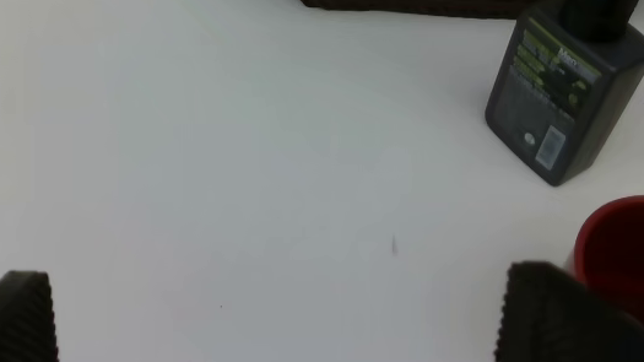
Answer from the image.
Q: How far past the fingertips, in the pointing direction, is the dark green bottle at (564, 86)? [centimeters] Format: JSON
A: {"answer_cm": 27.8}
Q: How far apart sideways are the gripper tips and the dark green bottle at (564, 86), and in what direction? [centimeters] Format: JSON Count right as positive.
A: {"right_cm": 16.6}
